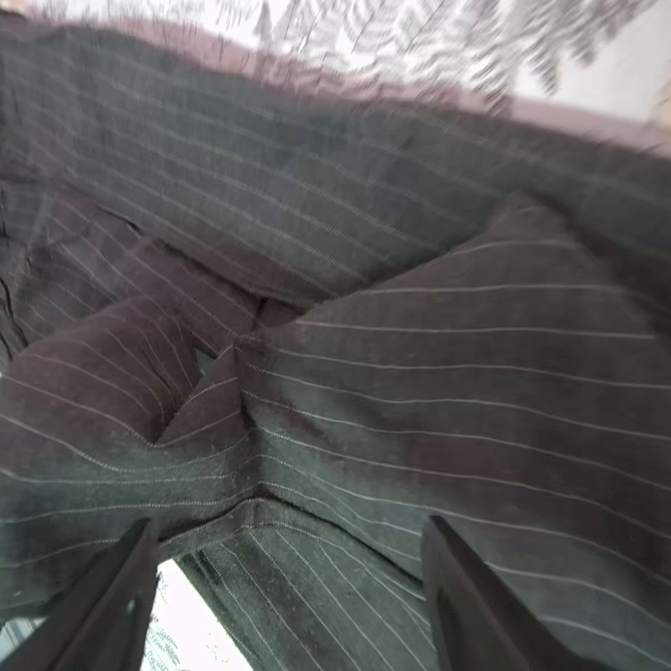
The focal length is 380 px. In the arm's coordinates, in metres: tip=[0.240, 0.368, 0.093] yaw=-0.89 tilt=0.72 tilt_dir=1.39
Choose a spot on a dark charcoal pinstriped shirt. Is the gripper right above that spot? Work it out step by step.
Dark charcoal pinstriped shirt: at (487, 364)
Where the gripper would land: (348, 485)
Error right in the picture: about 0.046 m
Error up in the picture: about 0.040 m
Picture right, in the arm's axes = (cos(yaw), sin(yaw)) = (cos(-0.89), sin(-0.89)) = (0.629, -0.777)
Picture up, in the arm's axes = (-sin(yaw), cos(yaw)) = (0.777, 0.629)
Move = error right * picture right + error up * picture up = 0.046 * (0.629, -0.777) + 0.040 * (0.777, 0.629) = (0.060, -0.011) m
Target = tip + move = (0.240, 0.368) + (0.060, -0.011) = (0.300, 0.357) m
Length of the move = sqrt(0.060^2 + (-0.011)^2) = 0.061 m
Lined up (within 0.02 m)? 0.061 >= 0.02, so no
